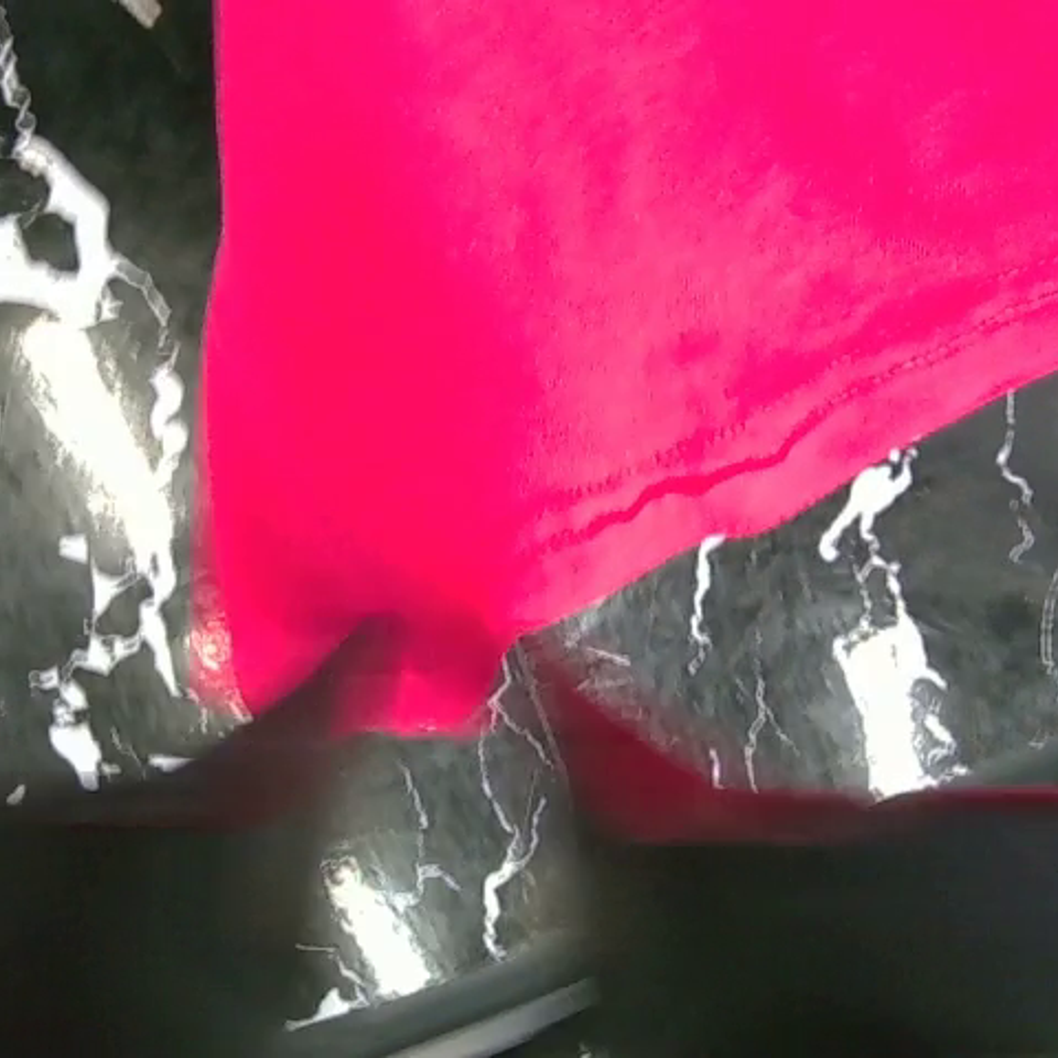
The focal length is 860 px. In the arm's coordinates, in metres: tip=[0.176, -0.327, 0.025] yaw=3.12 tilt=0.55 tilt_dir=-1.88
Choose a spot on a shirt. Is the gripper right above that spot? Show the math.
Shirt: at (675, 287)
Where the gripper would land: (442, 639)
Offset right in the picture ≈ 0.039 m
Offset up in the picture ≈ 0.060 m
Picture right, in the arm's axes = (cos(yaw), sin(yaw)) = (cos(3.12), sin(3.12)) = (-1.000, 0.022)
Picture up, in the arm's axes = (-sin(yaw), cos(yaw)) = (-0.022, -1.000)
Move = offset right × picture right + offset up × picture up = 0.039 × (-1.000, 0.022) + 0.060 × (-0.022, -1.000) = (-0.040, -0.059) m
Target = tip + move = (0.176, -0.327) + (-0.040, -0.059) = (0.136, -0.386) m
Distance to move = √((-0.040)² + (-0.059)²) = 0.071 m
Lined up (within 0.02 m)? 0.071 ≥ 0.02, so no
